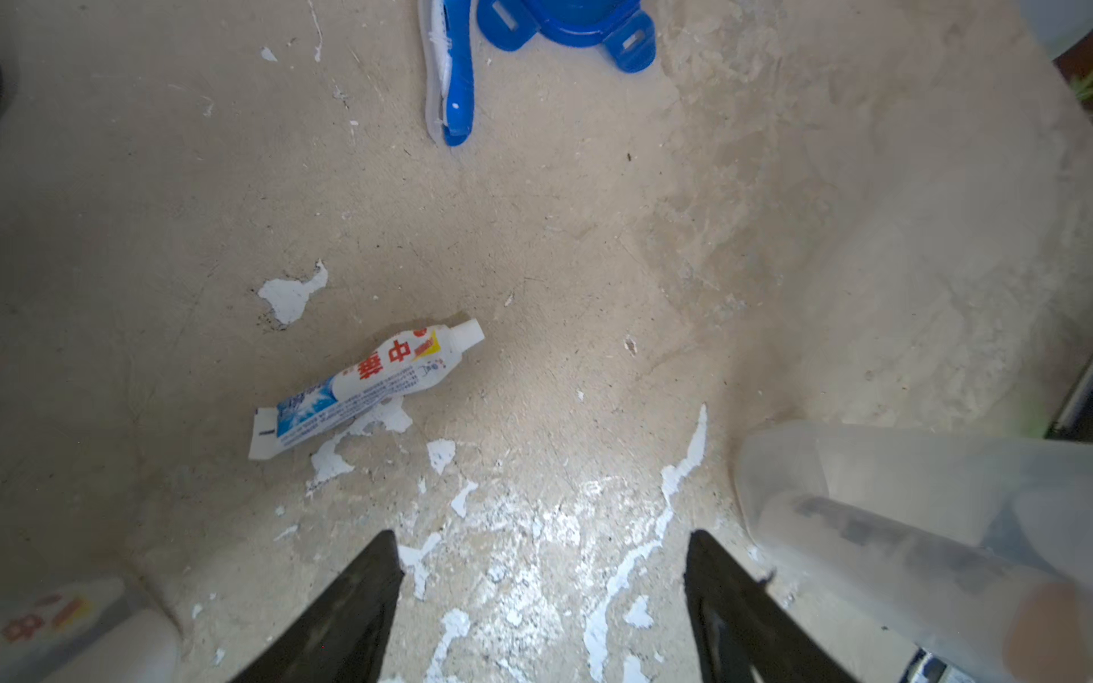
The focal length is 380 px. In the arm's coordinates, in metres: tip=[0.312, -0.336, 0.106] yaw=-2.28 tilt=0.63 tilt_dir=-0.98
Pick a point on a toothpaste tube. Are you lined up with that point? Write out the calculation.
Toothpaste tube: at (415, 359)
Where the gripper would land if it went straight down: (506, 474)
Offset right in the image ≈ -0.044 m
Offset up in the image ≈ 0.052 m
Image right, in the arm's axes = (cos(yaw), sin(yaw)) = (cos(-2.28), sin(-2.28)) = (-0.651, -0.759)
Image up, in the arm's axes = (-sin(yaw), cos(yaw)) = (0.759, -0.651)
Move = offset right × image right + offset up × image up = -0.044 × (-0.651, -0.759) + 0.052 × (0.759, -0.651) = (0.068, 0.000) m
Target = tip + move = (0.312, -0.336) + (0.068, 0.000) = (0.380, -0.336) m
Distance to move = √(0.068² + 0.000²) = 0.068 m
Lined up (within 0.02 m)? 0.068 ≥ 0.02, so no
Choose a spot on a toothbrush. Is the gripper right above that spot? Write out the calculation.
Toothbrush: at (453, 24)
Where the gripper would land if it went straight down: (506, 474)
Offset right in the image ≈ -0.030 m
Offset up in the image ≈ 0.210 m
Image right, in the arm's axes = (cos(yaw), sin(yaw)) = (cos(-2.28), sin(-2.28)) = (-0.651, -0.759)
Image up, in the arm's axes = (-sin(yaw), cos(yaw)) = (0.759, -0.651)
Move = offset right × image right + offset up × image up = -0.030 × (-0.651, -0.759) + 0.210 × (0.759, -0.651) = (0.179, -0.114) m
Target = tip + move = (0.312, -0.336) + (0.179, -0.114) = (0.491, -0.450) m
Distance to move = √(0.179² + (-0.114)²) = 0.212 m
Lined up (within 0.02 m)? 0.212 ≥ 0.02, so no
